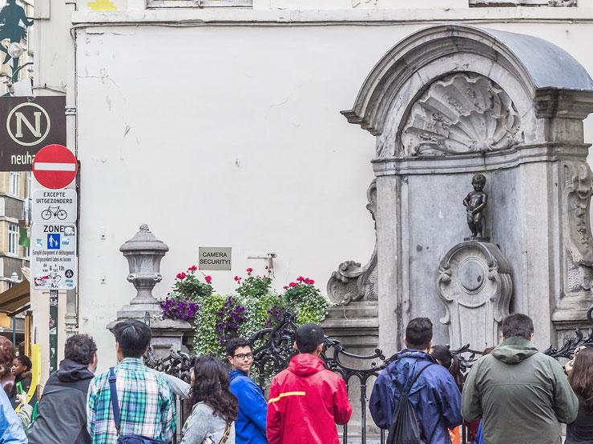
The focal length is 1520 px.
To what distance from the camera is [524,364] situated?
9352 mm

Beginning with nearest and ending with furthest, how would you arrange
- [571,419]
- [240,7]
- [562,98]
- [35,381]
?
[571,419], [35,381], [562,98], [240,7]

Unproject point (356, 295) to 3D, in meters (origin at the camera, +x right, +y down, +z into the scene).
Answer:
(0.69, 0.85, 17.46)

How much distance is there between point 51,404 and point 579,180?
24.8 feet

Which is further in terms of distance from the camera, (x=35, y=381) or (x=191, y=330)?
(x=191, y=330)

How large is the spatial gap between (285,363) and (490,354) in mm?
4298

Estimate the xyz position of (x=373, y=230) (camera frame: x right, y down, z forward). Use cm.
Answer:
(100, 10, 1958)

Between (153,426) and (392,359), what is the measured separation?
1.98 m

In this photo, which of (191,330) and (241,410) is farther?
(191,330)

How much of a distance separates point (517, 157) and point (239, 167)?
4.84 m

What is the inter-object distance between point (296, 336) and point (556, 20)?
33.8 ft

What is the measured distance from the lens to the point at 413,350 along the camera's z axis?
32.1 ft

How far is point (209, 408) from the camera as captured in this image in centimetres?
940

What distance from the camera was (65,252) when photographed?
13.4m

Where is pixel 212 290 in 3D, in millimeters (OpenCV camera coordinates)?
(-1043, 859, 18867)

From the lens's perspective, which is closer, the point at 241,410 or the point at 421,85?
the point at 241,410

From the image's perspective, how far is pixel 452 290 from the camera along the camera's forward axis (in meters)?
16.5

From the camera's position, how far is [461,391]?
12.1m

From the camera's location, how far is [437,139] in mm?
16984

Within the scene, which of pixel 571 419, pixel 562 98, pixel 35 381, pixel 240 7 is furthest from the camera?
pixel 240 7

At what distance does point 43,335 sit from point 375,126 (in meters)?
6.64

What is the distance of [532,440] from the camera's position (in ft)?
30.4

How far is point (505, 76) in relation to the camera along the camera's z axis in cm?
1606
